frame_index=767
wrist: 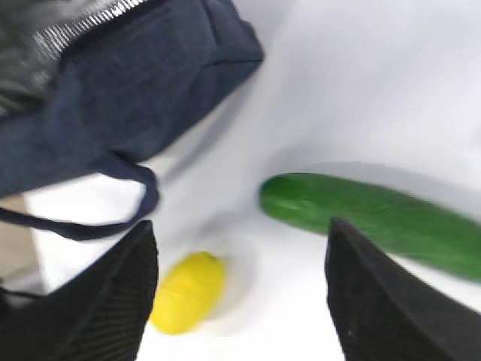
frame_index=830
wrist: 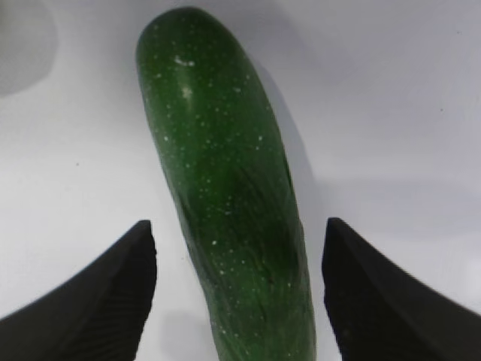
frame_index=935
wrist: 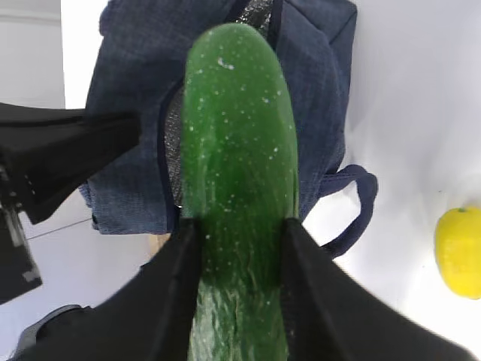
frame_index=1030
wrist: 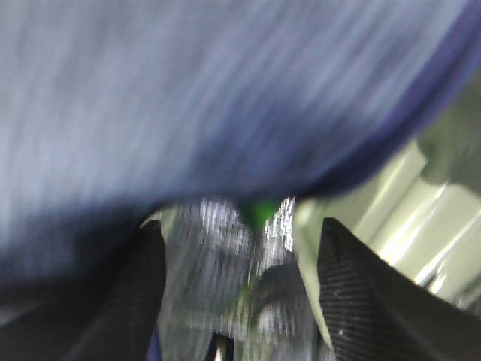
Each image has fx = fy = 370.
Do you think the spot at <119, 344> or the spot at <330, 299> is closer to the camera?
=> The spot at <119, 344>.
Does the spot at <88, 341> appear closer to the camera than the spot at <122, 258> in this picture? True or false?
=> True.
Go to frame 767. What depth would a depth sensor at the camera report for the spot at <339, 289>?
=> The spot at <339, 289> sits about 10.4 centimeters away.
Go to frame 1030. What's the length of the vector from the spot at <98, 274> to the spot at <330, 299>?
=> Estimated: 5.4 centimeters.
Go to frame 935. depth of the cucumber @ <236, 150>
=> It's about 10.9 centimeters away.
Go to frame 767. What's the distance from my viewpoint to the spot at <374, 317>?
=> It's 8.1 centimeters away.
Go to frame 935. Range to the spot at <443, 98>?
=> Its depth is about 28.1 centimeters.
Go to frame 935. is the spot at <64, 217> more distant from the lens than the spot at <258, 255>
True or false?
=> True.
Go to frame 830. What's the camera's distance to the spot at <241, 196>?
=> Around 11.3 centimeters.
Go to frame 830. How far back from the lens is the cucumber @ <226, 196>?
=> 11.1 centimeters, roughly.
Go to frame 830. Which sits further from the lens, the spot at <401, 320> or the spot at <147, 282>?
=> I'd go with the spot at <147, 282>.
